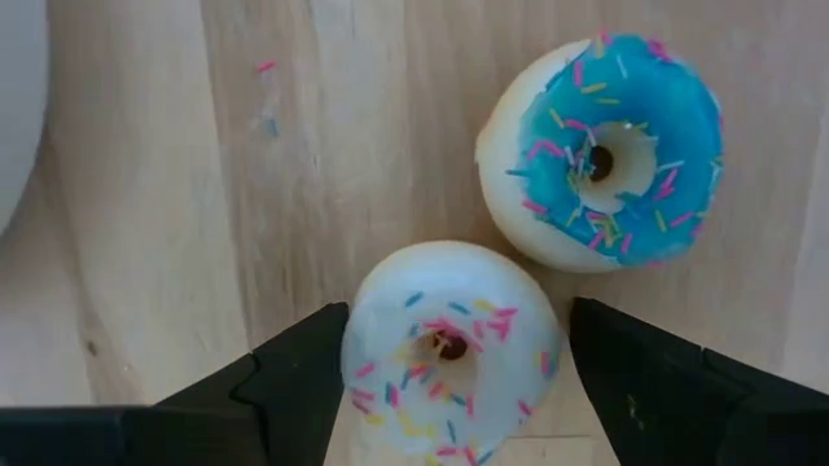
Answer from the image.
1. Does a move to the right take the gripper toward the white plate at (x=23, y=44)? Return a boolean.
false
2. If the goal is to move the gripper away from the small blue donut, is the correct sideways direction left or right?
left
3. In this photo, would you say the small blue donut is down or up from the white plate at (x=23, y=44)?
down
